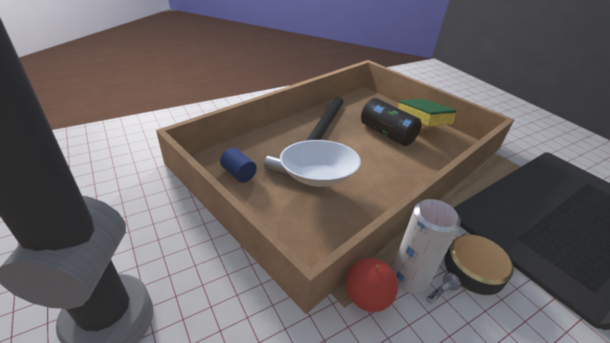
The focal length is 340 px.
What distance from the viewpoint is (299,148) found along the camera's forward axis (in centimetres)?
62.6

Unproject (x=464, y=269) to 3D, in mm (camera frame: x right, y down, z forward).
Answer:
(217, 133, 461)

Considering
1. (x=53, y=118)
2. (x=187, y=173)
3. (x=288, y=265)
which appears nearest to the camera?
(x=288, y=265)

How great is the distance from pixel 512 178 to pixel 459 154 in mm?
114

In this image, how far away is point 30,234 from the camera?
267 millimetres

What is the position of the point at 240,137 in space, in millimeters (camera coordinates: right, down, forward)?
(-139, -74, 731)

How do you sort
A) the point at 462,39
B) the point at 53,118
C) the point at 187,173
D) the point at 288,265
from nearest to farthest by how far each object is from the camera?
the point at 288,265, the point at 187,173, the point at 462,39, the point at 53,118

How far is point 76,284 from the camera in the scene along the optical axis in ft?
0.94

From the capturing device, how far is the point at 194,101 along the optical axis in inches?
99.20

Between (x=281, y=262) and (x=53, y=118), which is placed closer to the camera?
(x=281, y=262)

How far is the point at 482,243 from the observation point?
19.58 inches

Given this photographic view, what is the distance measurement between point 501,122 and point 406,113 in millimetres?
207

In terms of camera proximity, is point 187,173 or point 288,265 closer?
point 288,265

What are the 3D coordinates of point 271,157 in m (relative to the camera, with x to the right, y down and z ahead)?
(-0.062, -0.026, 0.637)

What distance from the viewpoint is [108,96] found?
2494 mm

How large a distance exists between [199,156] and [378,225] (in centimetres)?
38.8

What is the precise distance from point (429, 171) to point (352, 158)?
184 mm

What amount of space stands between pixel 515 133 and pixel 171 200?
0.79m

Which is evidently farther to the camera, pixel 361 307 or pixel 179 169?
pixel 179 169

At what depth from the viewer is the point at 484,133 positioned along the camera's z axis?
767 millimetres

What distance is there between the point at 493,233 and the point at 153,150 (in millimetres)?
637

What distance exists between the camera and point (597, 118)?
835mm

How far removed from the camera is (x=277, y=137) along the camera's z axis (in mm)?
740
